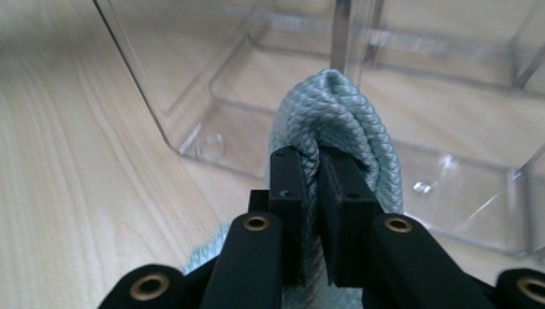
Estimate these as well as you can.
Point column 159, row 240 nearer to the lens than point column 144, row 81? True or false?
True.
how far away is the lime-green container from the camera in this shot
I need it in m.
Lime-green container not found.
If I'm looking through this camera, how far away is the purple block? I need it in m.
Not visible.
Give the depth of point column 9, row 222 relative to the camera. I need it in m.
0.143
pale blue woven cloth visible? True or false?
True.
